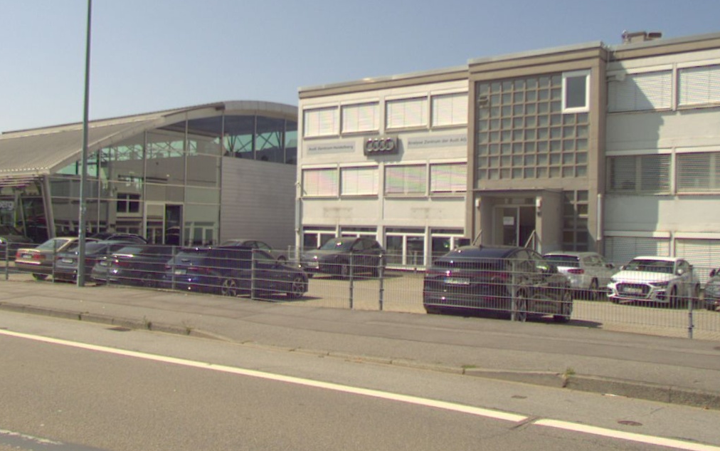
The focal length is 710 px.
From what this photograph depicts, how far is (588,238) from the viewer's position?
34059 mm

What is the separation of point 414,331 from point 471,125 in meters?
20.6

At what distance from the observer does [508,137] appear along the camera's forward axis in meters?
33.6

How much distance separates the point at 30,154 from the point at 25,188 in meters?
7.15

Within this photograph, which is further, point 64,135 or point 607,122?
point 64,135

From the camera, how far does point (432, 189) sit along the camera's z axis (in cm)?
3270

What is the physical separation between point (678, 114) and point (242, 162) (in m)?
26.4

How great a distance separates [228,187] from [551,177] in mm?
21940

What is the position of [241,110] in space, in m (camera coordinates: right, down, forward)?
(-7.42, -6.97, 43.52)

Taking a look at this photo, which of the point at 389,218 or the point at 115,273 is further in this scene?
the point at 389,218

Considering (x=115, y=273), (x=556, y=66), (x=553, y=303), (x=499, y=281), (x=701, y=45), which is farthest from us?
(x=556, y=66)

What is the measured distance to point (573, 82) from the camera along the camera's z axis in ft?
101

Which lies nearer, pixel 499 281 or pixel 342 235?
pixel 499 281

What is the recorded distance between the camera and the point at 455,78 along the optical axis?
105 feet

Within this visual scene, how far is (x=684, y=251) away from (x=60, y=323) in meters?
22.4

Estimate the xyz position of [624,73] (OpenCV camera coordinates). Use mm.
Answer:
(9963, -5650, 28203)

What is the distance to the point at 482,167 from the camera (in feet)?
102

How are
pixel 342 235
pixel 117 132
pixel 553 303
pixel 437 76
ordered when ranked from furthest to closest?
pixel 117 132, pixel 342 235, pixel 437 76, pixel 553 303

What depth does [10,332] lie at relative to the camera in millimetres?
11438

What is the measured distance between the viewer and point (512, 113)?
29.7 meters

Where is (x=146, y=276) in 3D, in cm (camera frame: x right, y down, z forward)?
(-514, 118, 1661)

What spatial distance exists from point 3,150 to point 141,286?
3174 cm

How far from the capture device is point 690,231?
27.0 m
